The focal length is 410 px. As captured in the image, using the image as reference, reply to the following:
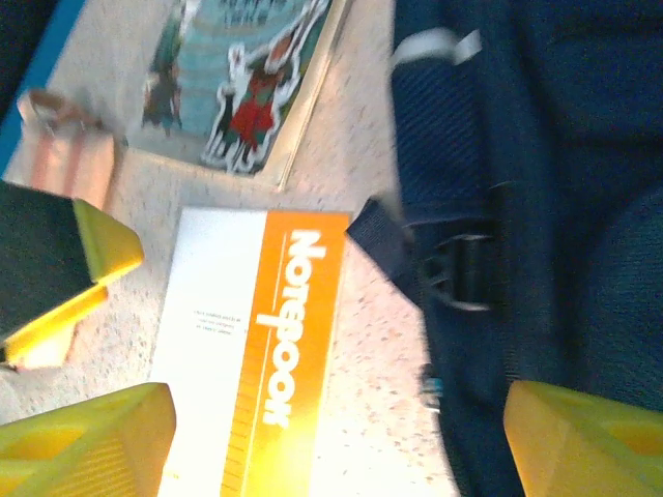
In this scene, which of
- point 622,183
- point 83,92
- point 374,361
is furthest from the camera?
point 83,92

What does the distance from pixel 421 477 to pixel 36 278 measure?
19.9 centimetres

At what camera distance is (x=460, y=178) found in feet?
0.545

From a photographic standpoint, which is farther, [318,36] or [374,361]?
[318,36]

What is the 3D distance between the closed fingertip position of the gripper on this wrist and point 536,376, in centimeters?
8.3

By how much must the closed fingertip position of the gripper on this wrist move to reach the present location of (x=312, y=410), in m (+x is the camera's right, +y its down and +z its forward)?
(-0.014, 0.060, 0.149)

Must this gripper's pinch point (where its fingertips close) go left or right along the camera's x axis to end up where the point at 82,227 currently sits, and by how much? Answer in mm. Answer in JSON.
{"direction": "left", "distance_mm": 98}

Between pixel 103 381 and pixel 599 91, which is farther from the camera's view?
pixel 103 381

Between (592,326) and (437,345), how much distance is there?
0.059 metres

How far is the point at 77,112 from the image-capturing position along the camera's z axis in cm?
35.9

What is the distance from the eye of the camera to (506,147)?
15.3cm

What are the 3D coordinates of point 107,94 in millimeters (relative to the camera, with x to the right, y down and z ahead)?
(-211, -148, 376)

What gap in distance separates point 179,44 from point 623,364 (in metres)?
0.374

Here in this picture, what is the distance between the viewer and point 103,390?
1.030 ft

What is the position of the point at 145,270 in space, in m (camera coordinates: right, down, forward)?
(-0.147, 0.014, 0.317)

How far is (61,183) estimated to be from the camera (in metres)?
0.330

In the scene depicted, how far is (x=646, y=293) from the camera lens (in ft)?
0.377

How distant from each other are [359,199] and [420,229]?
0.087 meters

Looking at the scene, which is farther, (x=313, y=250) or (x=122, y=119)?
(x=122, y=119)

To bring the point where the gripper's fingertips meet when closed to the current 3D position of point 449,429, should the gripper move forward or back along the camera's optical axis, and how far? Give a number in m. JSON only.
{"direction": "forward", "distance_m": 0.063}

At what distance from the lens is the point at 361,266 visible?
0.246 metres

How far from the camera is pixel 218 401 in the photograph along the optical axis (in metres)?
0.269

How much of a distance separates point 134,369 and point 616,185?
1.044ft

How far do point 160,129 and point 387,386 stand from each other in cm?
26.9

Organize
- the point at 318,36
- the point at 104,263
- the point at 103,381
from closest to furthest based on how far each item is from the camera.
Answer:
1. the point at 104,263
2. the point at 318,36
3. the point at 103,381

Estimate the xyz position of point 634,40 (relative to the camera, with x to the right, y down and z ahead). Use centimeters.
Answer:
(10.4, -7.3, 13.8)

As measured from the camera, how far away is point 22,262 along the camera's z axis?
13.9 centimetres
